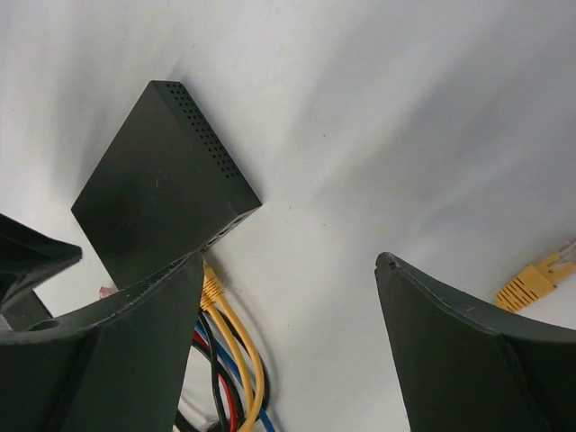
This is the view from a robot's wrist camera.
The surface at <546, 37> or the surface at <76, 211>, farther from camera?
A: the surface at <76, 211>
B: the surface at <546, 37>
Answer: A
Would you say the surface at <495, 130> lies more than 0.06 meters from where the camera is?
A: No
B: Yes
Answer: B
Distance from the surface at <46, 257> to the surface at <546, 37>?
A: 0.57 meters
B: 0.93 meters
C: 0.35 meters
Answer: C
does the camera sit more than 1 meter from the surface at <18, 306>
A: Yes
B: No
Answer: B
